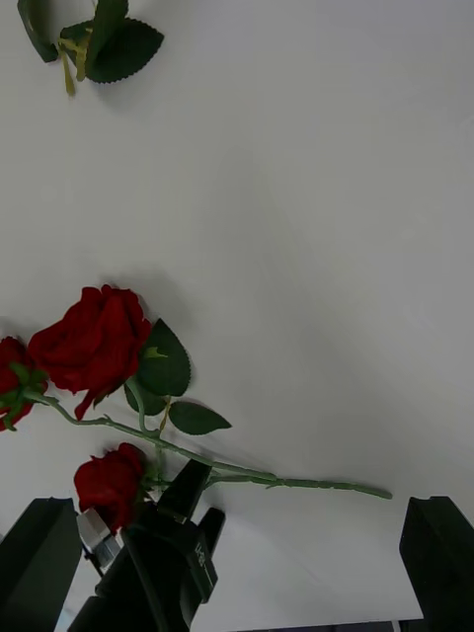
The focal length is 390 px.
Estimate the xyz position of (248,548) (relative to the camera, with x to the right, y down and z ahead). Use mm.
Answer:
(19, 268, 447)

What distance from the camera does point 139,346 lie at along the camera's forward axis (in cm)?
27.8

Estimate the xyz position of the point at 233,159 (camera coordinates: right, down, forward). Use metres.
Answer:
(0.001, -0.092, 0.226)

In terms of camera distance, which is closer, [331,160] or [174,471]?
[331,160]

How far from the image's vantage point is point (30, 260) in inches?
12.38

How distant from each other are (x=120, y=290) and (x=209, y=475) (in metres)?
0.21

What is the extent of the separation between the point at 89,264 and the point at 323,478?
27.1 cm

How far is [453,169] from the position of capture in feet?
0.65

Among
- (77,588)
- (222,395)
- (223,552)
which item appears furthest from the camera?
(77,588)

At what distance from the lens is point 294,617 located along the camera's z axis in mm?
505

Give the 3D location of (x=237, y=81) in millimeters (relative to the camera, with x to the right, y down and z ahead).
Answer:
(3, -126, 205)

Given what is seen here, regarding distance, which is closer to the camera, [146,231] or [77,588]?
[146,231]

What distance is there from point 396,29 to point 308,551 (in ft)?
1.48

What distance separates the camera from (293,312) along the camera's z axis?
0.878ft

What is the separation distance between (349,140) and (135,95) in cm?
12.5

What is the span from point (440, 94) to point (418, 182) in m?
0.04

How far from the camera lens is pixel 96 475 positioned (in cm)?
39.2

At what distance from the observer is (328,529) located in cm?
38.4

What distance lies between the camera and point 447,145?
0.631ft

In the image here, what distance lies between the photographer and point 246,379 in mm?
312

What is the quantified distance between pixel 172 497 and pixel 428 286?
0.860ft

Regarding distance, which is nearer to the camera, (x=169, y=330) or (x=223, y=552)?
(x=169, y=330)

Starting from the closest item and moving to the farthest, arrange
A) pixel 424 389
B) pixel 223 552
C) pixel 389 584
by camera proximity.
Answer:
pixel 424 389, pixel 389 584, pixel 223 552
